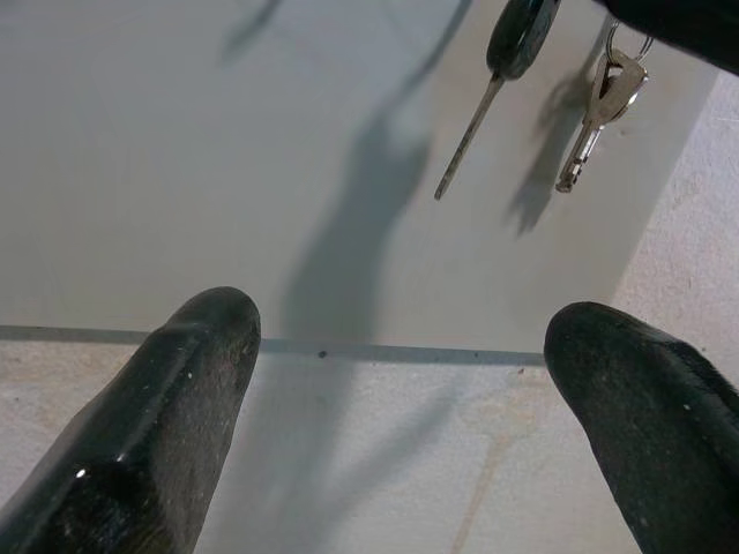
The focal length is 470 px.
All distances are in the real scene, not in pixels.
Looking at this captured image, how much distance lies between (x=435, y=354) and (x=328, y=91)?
14.4 centimetres

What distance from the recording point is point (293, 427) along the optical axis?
24.9 centimetres

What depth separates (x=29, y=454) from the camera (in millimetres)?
212

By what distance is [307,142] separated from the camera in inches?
7.18

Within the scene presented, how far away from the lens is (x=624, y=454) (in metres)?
0.08

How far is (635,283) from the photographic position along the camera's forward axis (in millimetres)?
269

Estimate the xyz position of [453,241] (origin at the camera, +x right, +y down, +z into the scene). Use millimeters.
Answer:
(36, -16, 219)

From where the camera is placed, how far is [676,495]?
0.07m

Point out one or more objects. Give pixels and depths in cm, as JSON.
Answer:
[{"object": "key", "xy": [516, 34], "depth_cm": 14.5}]

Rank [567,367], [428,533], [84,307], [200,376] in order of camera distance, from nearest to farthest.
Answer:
1. [200,376]
2. [567,367]
3. [84,307]
4. [428,533]

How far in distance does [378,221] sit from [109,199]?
105 mm

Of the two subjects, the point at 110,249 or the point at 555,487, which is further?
the point at 555,487

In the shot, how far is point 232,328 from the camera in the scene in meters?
0.09

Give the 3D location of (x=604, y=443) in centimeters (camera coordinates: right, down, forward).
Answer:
(4.1, 3.0, 8.3)

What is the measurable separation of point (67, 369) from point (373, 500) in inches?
7.45

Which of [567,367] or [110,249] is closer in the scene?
[567,367]

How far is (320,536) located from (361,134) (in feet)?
0.81

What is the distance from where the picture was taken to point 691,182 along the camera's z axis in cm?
24.7
